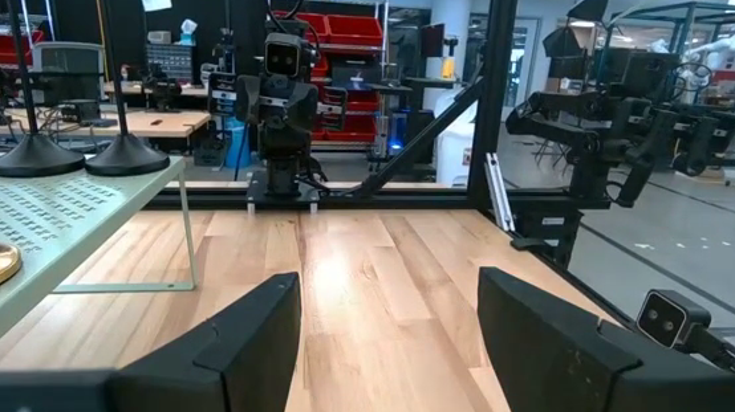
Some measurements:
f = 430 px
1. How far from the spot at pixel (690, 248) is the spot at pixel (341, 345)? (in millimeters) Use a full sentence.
As the crow flies, the spot at pixel (341, 345) to the spot at pixel (690, 248) is 3463 mm.
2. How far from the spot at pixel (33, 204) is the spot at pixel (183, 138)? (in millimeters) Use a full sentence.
As the crow flies, the spot at pixel (183, 138) to the spot at pixel (33, 204) is 1856 mm.
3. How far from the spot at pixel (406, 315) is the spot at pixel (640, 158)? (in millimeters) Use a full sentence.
As the crow flies, the spot at pixel (640, 158) to the spot at pixel (406, 315) is 613 mm.
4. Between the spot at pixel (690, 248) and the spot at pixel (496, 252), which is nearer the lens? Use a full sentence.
Of the spot at pixel (496, 252) and the spot at pixel (690, 248), the one in front from the camera's view is the spot at pixel (496, 252).
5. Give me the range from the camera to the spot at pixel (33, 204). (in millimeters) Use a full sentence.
From the viewpoint of this photo, the spot at pixel (33, 204) is 275 mm away.
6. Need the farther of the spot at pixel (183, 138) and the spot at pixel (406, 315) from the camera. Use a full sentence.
Of the spot at pixel (183, 138) and the spot at pixel (406, 315), the one with the larger depth is the spot at pixel (183, 138).
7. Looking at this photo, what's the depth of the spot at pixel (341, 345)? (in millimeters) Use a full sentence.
From the viewpoint of this photo, the spot at pixel (341, 345) is 400 mm away.
